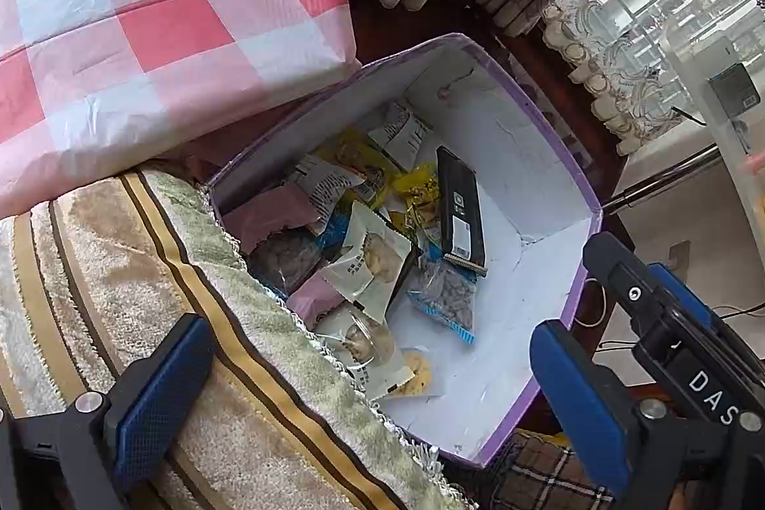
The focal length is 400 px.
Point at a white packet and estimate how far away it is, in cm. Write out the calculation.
Position in the image: (324, 182)
Edge pixels: (292, 169), (336, 204)
Size in pixels = √((336 − 292)² + (204 − 169)²) = 56 px
Physical size ≈ 4.3 cm
Distance = focal length × physical size ÷ size in pixels = 400 × 4.3 ÷ 56 = 30.7 cm
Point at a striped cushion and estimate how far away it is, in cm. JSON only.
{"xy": [288, 493], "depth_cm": 8.2}
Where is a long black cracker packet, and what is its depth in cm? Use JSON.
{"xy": [458, 190], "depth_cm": 40.5}
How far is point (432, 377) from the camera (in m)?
0.329
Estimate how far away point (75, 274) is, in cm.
9.4
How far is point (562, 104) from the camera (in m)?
1.654
